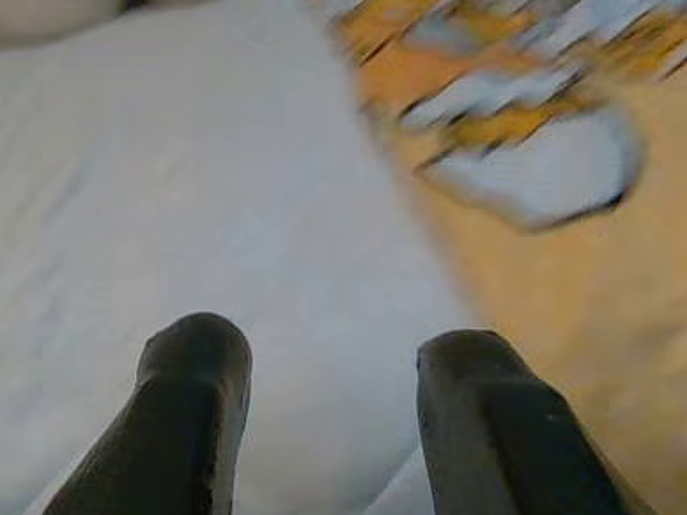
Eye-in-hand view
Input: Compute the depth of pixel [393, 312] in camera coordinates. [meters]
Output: It's 0.397 m away.
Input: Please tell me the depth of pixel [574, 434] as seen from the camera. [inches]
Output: About 2.8 in.
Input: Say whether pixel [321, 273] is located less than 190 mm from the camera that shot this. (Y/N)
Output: N.
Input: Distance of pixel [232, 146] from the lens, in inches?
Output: That's 24.3 in.
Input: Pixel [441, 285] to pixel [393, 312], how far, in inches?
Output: 1.3 in
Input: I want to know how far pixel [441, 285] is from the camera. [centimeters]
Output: Maybe 40.8 cm.
